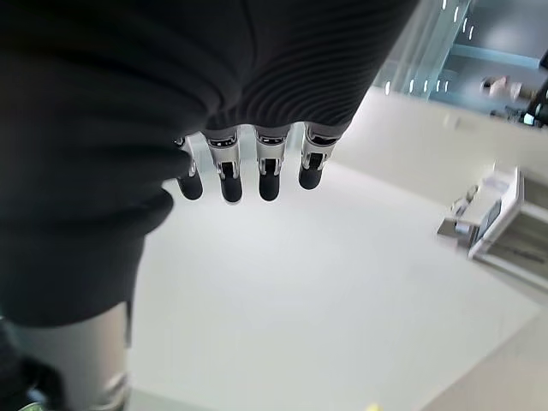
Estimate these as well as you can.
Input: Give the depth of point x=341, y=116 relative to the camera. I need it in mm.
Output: The distance from the camera to point x=341, y=116 comes out to 78 mm.
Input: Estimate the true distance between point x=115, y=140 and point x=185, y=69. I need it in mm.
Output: The distance from point x=115, y=140 to point x=185, y=69 is 16 mm.
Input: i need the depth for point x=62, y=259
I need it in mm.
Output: Seen from the camera, point x=62, y=259 lies at a depth of 44 mm.
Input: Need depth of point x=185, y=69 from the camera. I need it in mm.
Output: In this image, the depth of point x=185, y=69 is roughly 43 mm.
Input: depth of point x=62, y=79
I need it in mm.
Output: From where the picture was taken, point x=62, y=79 is about 33 mm away.
